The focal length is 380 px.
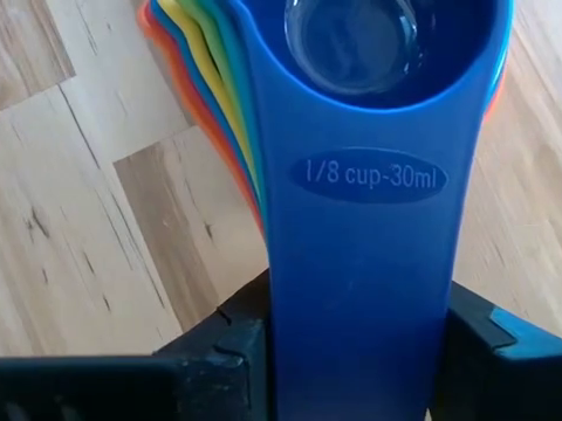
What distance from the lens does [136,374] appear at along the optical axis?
0.118 feet

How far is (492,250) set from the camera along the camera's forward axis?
0.452 ft

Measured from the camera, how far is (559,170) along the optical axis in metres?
0.136

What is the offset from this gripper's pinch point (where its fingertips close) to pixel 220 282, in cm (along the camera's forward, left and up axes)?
(4.2, 4.2, -0.9)

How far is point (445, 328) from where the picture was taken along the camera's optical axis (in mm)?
72

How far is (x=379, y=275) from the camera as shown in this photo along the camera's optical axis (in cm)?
6.8

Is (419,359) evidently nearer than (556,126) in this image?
Yes

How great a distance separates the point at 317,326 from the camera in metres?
0.071

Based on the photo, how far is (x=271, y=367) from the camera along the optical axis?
0.256 ft

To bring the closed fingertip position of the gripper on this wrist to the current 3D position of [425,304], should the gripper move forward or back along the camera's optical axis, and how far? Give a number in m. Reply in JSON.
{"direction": "back", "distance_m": 0.038}

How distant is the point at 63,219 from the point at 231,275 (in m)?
0.072

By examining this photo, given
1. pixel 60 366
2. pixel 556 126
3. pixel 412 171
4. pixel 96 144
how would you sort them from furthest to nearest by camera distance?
1. pixel 96 144
2. pixel 556 126
3. pixel 412 171
4. pixel 60 366

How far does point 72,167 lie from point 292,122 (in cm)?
12.9

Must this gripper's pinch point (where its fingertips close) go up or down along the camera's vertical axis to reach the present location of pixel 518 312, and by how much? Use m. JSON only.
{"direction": "down", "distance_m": 0.019}

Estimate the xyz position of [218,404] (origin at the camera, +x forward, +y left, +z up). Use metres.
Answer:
(0.049, 0.008, -0.025)

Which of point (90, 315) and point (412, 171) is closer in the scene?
point (412, 171)

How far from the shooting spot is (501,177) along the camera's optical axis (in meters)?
0.139

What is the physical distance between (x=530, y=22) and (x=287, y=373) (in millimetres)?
157

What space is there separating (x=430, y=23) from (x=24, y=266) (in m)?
0.169

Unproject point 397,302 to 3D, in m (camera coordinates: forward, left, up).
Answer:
(0.070, -0.022, -0.017)

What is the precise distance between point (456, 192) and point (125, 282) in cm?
13.1

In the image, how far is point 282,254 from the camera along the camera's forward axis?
6.7 cm

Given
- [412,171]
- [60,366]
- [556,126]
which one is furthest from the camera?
[556,126]

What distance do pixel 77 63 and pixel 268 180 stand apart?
13.7 cm

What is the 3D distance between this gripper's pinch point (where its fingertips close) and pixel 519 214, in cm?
7.9

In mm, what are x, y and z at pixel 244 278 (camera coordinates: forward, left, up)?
(149, 14, -27)

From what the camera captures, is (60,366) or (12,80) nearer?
(60,366)
